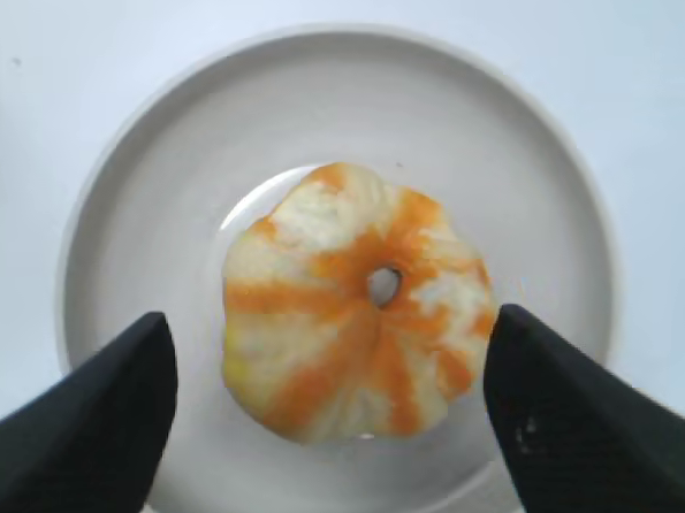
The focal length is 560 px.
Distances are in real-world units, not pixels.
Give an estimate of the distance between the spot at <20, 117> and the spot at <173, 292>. roughly 0.093 m
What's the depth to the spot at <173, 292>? roughly 0.230 m
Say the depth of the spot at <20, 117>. roughly 0.226 m
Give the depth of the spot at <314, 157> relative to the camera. roughly 0.227 m
